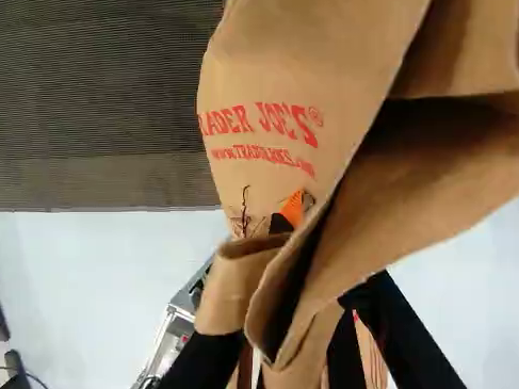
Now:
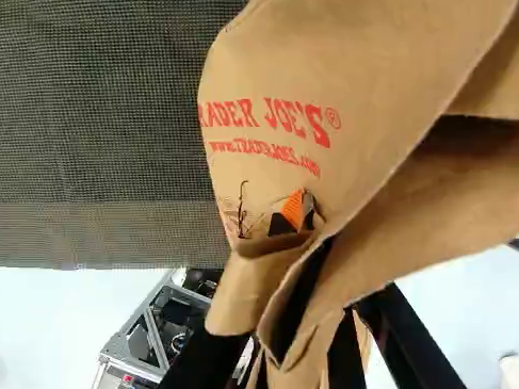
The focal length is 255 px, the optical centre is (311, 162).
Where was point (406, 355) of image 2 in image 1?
on the gripper
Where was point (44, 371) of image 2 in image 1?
[88, 360]
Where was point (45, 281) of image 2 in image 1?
[99, 269]
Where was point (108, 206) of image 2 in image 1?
[198, 157]
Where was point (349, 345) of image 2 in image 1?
on the gripper
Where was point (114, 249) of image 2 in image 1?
[200, 194]
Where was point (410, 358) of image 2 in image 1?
on the gripper
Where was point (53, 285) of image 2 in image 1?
[106, 272]
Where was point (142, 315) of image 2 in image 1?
[200, 279]
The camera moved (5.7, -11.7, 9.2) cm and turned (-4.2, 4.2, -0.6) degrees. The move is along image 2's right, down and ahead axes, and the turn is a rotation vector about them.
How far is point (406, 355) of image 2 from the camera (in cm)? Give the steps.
In image 1: it moves with the camera, so can't triangulate
Depth ~ 9.0 cm
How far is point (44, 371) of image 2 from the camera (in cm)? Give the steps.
In image 1: (88, 360)
Lens distortion: too large to triangulate
Depth ~ 129.5 cm
